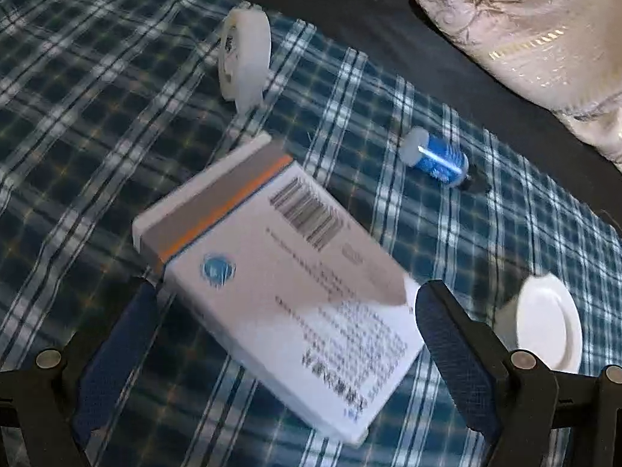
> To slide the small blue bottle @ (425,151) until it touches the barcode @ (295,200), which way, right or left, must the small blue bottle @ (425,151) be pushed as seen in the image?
left
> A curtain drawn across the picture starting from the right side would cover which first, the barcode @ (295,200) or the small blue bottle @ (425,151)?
the small blue bottle
